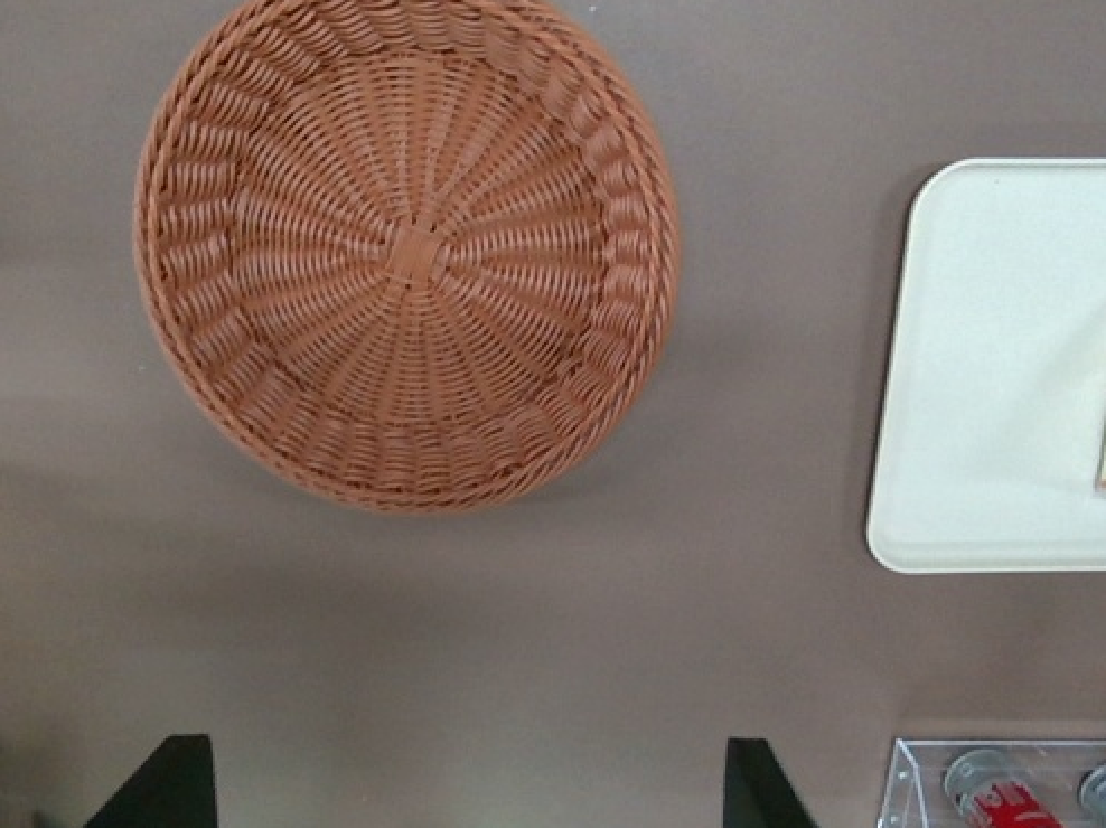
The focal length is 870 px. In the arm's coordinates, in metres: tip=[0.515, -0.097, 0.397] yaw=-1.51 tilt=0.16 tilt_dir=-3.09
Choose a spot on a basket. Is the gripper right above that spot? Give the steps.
Basket: at (406, 229)
Where the gripper would land: (517, 353)
Gap right in the image ≈ -0.063 m
Gap up in the image ≈ 0.074 m
Image right, in the arm's axes = (cos(yaw), sin(yaw)) = (cos(-1.51), sin(-1.51)) = (0.061, -0.998)
Image up, in the arm's axes = (-sin(yaw), cos(yaw)) = (0.998, 0.061)
Move = gap right × image right + gap up × image up = -0.063 × (0.061, -0.998) + 0.074 × (0.998, 0.061) = (0.070, 0.067) m
New position = tip + move = (0.515, -0.097) + (0.070, 0.067) = (0.585, -0.030) m
Length of the move = √(0.070² + 0.067²) = 0.097 m
Lined up (within 0.02 m)? 0.097 ≥ 0.02, so no
